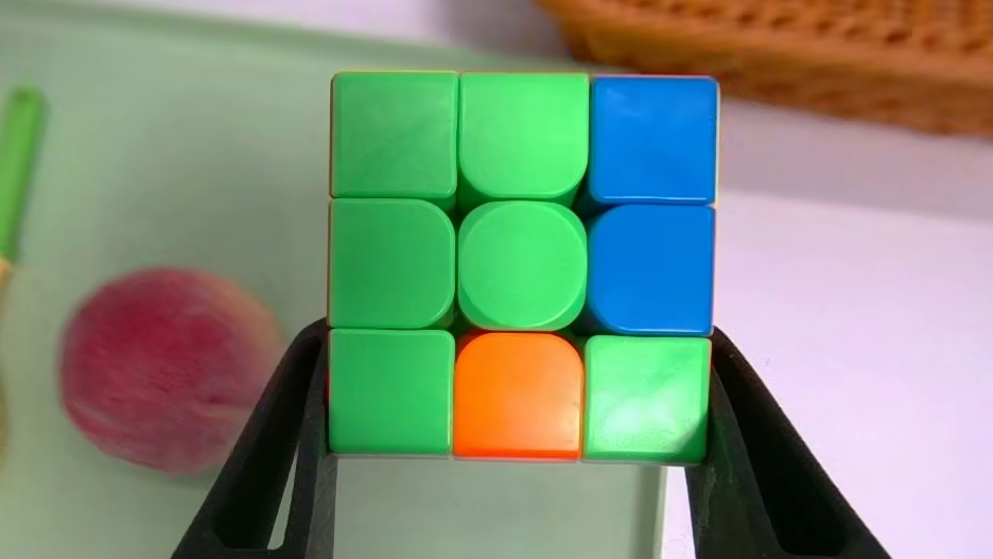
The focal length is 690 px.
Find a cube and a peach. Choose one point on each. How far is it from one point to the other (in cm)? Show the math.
Cube: at (646, 396), depth: about 10.8 cm
Peach: at (170, 348), depth: about 20.6 cm
Gap across the image: about 11.4 cm
Depth gap = 20.6 - 10.8 = 9.8 cm
Total distance = sqrt(gap across the image^2 + depth gap^2) = sqrt(11.4^2 + 9.8^2) = 15.0 cm
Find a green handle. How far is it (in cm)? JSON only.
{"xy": [24, 111], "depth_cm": 28.5}
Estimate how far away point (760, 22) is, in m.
0.218
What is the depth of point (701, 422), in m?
0.108
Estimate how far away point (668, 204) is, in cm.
10.8
